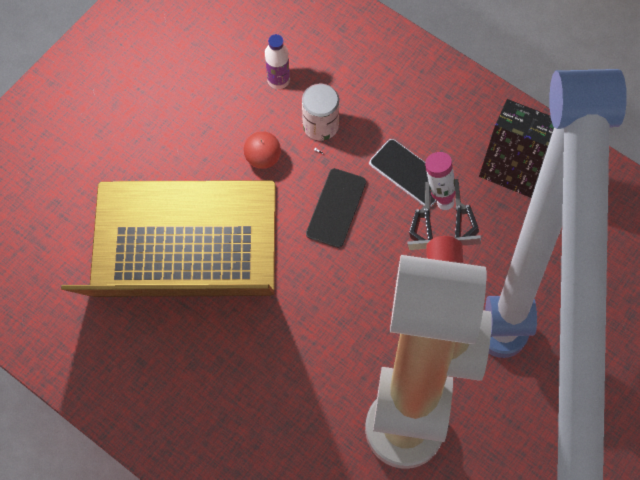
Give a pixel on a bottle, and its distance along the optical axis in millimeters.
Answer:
[277,62], 2132 millimeters

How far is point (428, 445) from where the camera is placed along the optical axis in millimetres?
1910

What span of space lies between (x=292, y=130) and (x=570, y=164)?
93.8 centimetres

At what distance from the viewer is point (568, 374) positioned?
133.0 cm

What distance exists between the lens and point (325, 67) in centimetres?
224.8

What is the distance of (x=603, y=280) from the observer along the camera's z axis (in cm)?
133.2

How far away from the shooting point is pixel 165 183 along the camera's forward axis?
6.999 ft

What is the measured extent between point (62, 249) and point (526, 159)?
0.916 metres

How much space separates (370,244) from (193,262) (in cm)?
34.8

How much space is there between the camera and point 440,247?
5.651ft

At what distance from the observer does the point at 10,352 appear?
6.606 feet

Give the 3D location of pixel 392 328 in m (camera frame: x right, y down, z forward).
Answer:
(0.099, 0.121, 1.459)

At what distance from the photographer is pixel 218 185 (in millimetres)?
2131

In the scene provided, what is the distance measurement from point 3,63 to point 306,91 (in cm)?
137.4

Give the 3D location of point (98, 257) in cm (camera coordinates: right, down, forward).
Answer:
(-43.2, 3.4, 207.3)

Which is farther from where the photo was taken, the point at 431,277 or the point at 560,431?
the point at 431,277

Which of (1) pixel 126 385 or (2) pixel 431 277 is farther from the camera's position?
(1) pixel 126 385

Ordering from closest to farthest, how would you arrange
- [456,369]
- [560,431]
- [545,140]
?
[560,431], [456,369], [545,140]
